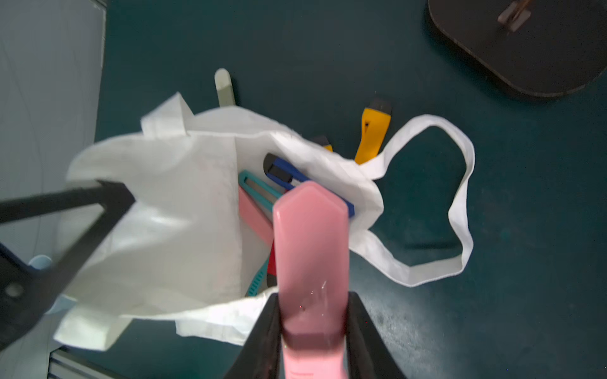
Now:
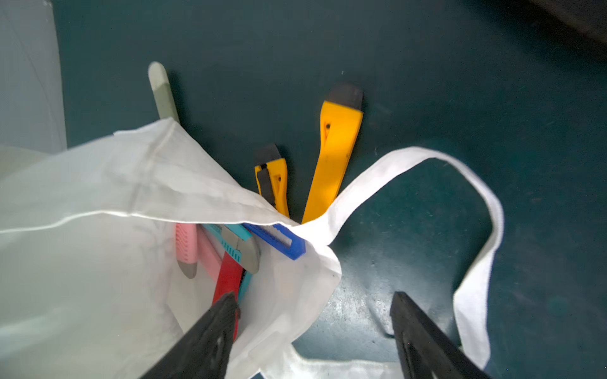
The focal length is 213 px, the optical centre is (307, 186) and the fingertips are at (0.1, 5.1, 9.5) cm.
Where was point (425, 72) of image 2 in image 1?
[428, 97]
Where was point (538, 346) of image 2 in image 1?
[496, 260]
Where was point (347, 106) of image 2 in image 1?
[382, 111]
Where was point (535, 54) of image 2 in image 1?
[486, 92]
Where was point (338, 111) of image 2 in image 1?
[375, 114]
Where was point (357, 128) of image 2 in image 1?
[387, 126]
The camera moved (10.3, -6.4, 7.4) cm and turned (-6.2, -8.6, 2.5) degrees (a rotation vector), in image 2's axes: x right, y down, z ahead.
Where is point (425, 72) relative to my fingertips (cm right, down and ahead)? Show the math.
Match in image 1: (428, 97)
Lens distortion: small
Without the rotation = (428, 97) rotated by (6.2, 8.6, -2.5) degrees = (478, 50)
Parallax in x = 478 − 425 = 53 px
Pixels from centre = 478 − 307 = 171 px
Depth = (focal length × move right − pixels from centre × move ahead) / parallax = (213 × 10.3 − 171 × 7.4) / 53 = (2193.9 − 1265.4) / 53 = 928.5 / 53 = 17.5 cm
Right of the camera ≈ 9.7 cm
Down from the camera ≈ -8.8 cm
From the fingertips = (right, down, depth) − fingertips = (9.7, -8.8, 17.5) − (0.1, 5.1, 9.5) = (9.6, -13.9, 8.0) cm
Is that point where the fingertips would close? no
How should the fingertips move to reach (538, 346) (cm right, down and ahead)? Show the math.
Match in image 1: (496, 260)
Lens distortion: small
Without the rotation = (496, 260) rotated by (6.2, 8.6, -2.5) degrees = (558, 235)
Parallax in y = 235 − 346 = -111 px
Pixels from centre = 235 − 186 = 49 px
Depth = (focal length × move down − pixels from centre × move ahead) / parallax = (213 × (-6.4) − 49 × 7.4) / (-111) = (-1363.2 − 362.6) / (-111) = -1725.8 / (-111) = 15.5 cm
Right of the camera ≈ 16.9 cm
Down from the camera ≈ 10.9 cm
From the fingertips = (right, down, depth) − fingertips = (16.9, 10.9, 15.5) − (0.1, 5.1, 9.5) = (16.8, 5.8, 6.0) cm
Is that point where the fingertips would close? no
